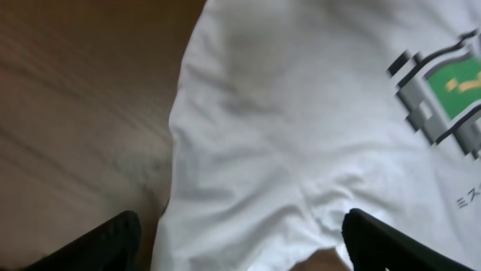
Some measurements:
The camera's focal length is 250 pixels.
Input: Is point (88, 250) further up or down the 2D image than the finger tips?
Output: Down
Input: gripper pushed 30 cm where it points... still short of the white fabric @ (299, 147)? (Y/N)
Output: N
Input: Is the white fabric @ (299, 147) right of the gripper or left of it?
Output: Right!
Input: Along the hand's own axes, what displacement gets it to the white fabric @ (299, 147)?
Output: Right by 5.5 cm / down by 4.2 cm / forward by 13.7 cm
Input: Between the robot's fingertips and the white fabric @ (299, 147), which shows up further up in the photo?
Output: The white fabric @ (299, 147)
